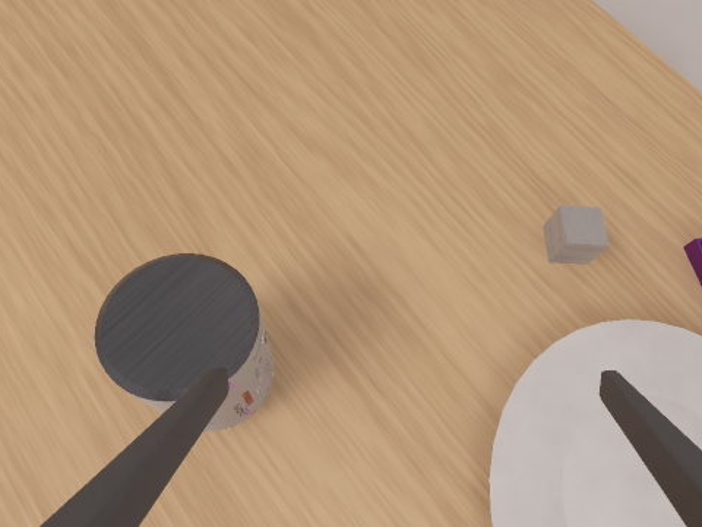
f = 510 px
**Question:** to point at the plate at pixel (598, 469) how must the gripper move in left right and up down
**Answer:** right: 12.7 cm, then down: 16.2 cm

**Question:** How far is the cube from me, looking through this camera?
**Answer:** ~38.9 cm

**Question:** distance camera the can
**Answer:** ~23.8 cm

**Question:** I'm aiming for the cube: left or right from here?
**Answer:** right

**Question:** What's the distance from the claw tips to point (446, 217)?
**Answer:** ~29.8 cm

